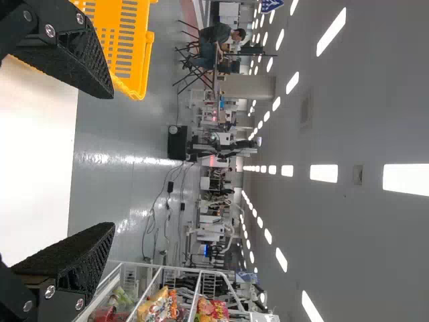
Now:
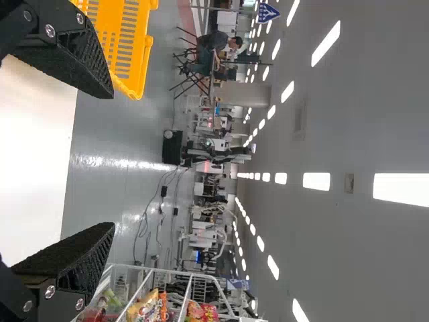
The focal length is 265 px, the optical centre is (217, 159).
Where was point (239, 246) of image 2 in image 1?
[247, 239]
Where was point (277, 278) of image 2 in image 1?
[285, 270]
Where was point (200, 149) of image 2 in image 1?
[205, 144]
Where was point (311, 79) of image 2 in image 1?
[316, 69]
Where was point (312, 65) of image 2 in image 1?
[317, 54]
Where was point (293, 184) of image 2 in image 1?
[300, 177]
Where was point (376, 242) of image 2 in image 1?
[386, 234]
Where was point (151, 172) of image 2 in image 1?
[157, 168]
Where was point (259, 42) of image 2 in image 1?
[262, 33]
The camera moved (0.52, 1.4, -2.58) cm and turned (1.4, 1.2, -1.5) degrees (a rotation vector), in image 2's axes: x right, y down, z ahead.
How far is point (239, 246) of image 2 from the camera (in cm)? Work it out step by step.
Match in image 1: (247, 239)
Lens distortion: small
Without the rotation = (247, 239) rotated by (-1.4, -1.2, 1.5) degrees = (239, 247)
Parallax in y = 247 - 246 = 1 px, too small to triangulate
Depth ≈ 966.5 cm
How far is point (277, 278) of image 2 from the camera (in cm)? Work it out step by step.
Match in image 1: (285, 270)
Lens distortion: small
Without the rotation = (285, 270) rotated by (-1.4, -1.2, 1.5) degrees = (277, 279)
Parallax in y = 279 - 278 = 1 px, too small to triangulate
Depth ≈ 648.8 cm
